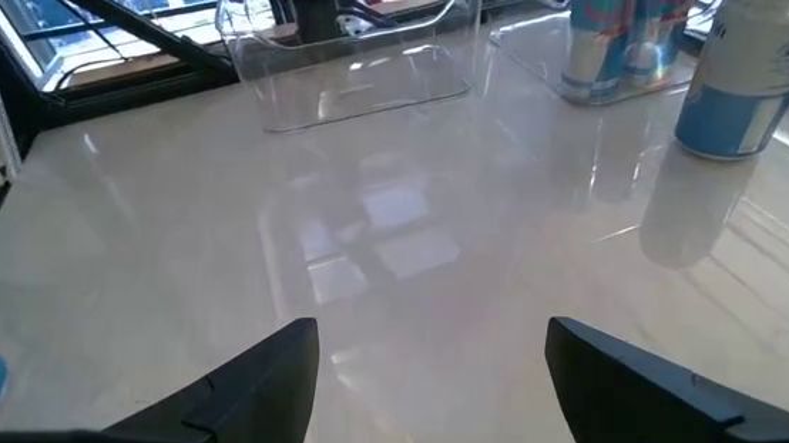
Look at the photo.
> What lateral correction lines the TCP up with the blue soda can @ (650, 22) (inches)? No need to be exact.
right by 9
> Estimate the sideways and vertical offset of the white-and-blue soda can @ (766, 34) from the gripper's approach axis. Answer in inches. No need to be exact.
right by 9; up by 3
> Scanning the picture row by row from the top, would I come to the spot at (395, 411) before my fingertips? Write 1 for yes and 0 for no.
0
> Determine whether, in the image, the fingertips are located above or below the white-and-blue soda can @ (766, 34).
below
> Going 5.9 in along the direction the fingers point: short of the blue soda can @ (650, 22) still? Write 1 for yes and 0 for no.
1
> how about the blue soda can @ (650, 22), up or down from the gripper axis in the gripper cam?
up
